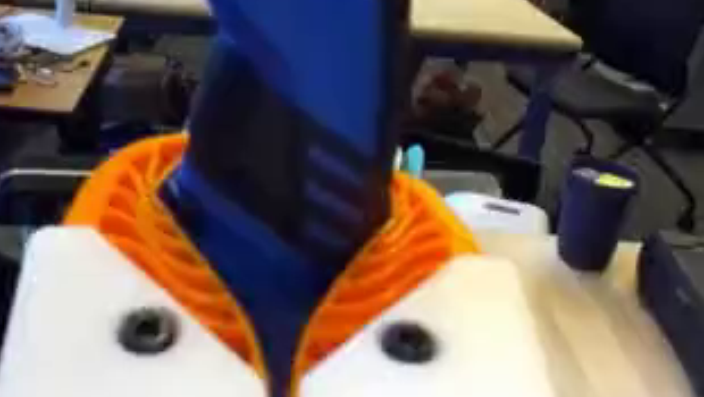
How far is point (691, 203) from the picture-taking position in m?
2.887

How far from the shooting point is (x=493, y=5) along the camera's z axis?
2318mm

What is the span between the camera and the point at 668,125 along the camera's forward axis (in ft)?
11.463

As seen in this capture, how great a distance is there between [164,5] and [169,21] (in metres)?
0.037

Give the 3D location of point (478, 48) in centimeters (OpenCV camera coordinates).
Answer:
(30.6, -37.0, 205.6)

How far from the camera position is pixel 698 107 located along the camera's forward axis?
3660 mm

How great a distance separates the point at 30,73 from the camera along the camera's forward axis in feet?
4.324

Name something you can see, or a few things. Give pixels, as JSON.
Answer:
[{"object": "screwdriver", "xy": [289, 139]}]

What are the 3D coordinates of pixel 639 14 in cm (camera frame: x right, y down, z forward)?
(96.2, -62.6, 286.5)

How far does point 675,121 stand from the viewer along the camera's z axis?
11.522 ft

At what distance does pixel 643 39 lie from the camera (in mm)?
2830

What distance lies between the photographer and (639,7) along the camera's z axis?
2.871 meters
